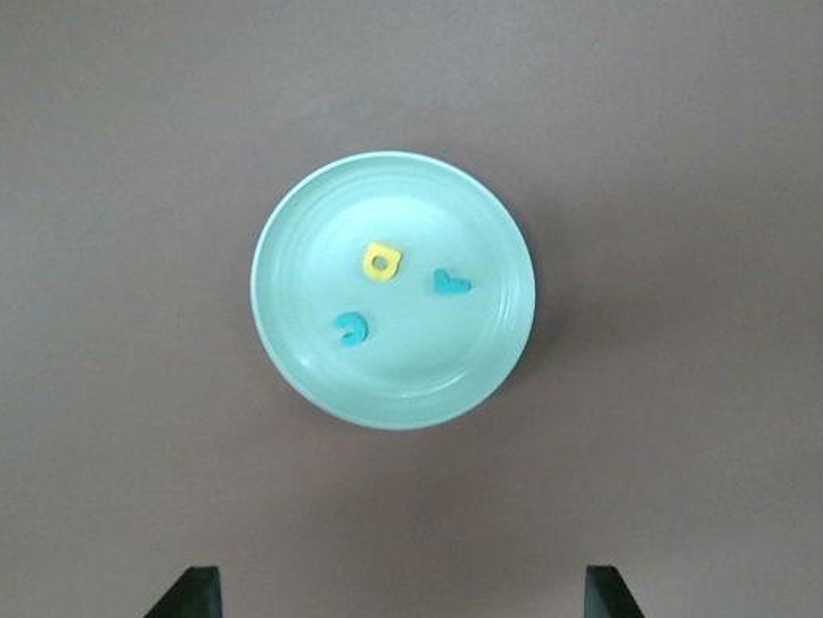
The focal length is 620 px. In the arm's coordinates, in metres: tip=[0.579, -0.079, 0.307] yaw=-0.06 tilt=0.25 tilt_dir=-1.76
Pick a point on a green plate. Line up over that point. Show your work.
Green plate: at (444, 340)
Where the gripper would land: (442, 296)
Offset right in the image ≈ 0.001 m
Offset up in the image ≈ -0.033 m
Image right, in the arm's axes = (cos(yaw), sin(yaw)) = (cos(-0.06), sin(-0.06)) = (0.998, -0.060)
Image up, in the arm's axes = (-sin(yaw), cos(yaw)) = (0.060, 0.998)
Move = offset right × image right + offset up × image up = 0.001 × (0.998, -0.060) + (-0.033) × (0.060, 0.998) = (-0.001, -0.033) m
Target = tip + move = (0.579, -0.079) + (-0.001, -0.033) = (0.578, -0.112) m
Length of the move = √((-0.001)² + (-0.033)²) = 0.033 m
Lined up to begin with (within 0.02 m)? 0.033 ≥ 0.02, so no
